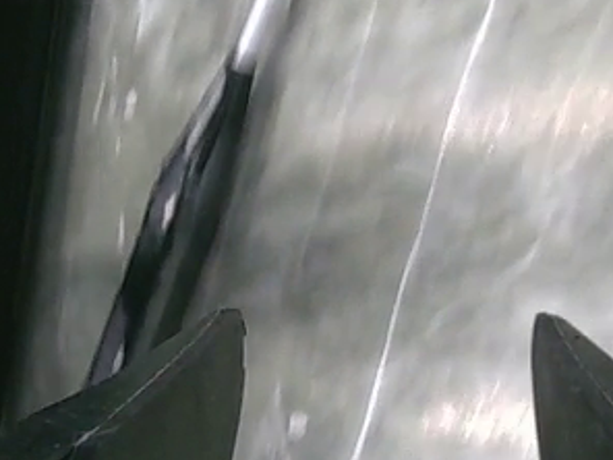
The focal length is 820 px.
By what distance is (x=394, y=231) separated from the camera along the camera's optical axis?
0.859ft

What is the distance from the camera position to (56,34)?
35.7cm

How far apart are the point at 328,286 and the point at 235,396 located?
135mm

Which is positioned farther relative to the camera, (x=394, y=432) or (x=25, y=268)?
(x=25, y=268)

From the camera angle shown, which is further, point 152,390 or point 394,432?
point 394,432

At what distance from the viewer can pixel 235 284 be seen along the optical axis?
0.995 feet

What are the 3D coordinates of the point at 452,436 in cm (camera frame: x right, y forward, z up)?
(4.6, 25.2, -6.5)

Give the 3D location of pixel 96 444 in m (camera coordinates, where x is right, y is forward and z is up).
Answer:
(-0.022, 0.090, -0.023)

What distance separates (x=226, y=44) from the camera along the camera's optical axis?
302 millimetres

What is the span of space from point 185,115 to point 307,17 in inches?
2.55

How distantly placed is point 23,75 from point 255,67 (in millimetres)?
116

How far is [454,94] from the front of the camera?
24.7 cm

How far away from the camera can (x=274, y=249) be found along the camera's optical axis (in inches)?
11.49

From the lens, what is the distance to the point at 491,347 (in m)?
0.242

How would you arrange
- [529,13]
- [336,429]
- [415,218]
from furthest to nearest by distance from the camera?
[336,429] → [415,218] → [529,13]

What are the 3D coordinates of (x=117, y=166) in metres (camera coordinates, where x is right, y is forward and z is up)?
(-0.075, 0.340, 0.025)

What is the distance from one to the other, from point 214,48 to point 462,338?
0.142m

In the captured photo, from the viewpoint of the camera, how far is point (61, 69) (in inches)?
14.11

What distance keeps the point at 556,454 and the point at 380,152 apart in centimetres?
15.8

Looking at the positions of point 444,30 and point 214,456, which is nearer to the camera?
point 214,456

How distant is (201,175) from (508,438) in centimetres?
13.5

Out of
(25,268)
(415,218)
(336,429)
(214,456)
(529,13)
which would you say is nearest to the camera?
(214,456)

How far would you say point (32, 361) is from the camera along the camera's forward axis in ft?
1.235
